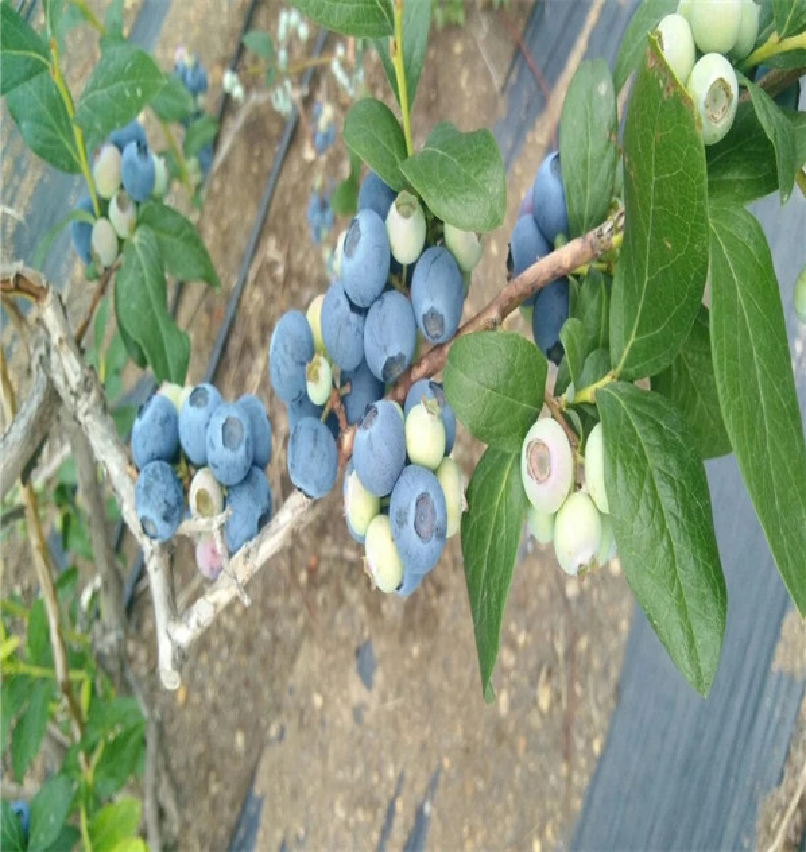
How long is the cluster of blueberries at 361,371, in millimetres? Just the number.
Answer: 65
hmm, the unripe green blueberry at 546,465 or the green leaf at 659,224, which one is actually larger
Answer: green leaf
Which has the lower depth value, the cluster of blueberries at 361,371 or the green leaf at 659,224?
Answer: green leaf
